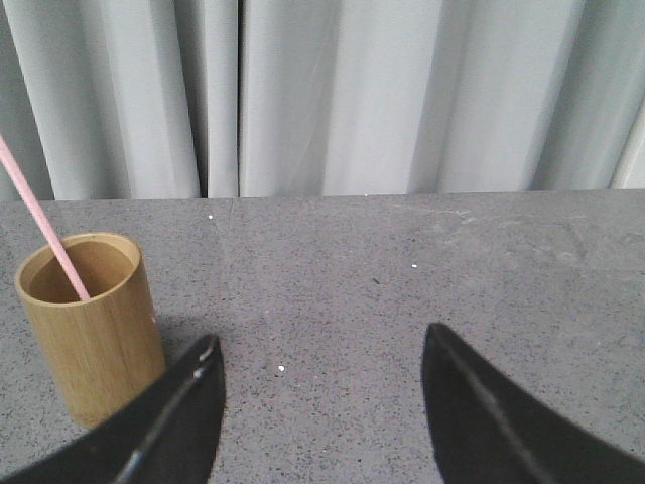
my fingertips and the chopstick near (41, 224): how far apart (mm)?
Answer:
308
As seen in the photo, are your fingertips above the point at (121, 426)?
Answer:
yes
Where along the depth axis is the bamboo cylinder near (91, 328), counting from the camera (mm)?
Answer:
318
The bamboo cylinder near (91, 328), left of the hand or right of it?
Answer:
left
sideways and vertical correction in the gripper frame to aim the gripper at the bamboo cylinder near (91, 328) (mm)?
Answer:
149 to the left; 99 down
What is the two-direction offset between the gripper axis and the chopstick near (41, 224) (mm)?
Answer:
199 to the left; 48 down
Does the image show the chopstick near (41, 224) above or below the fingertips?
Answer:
above
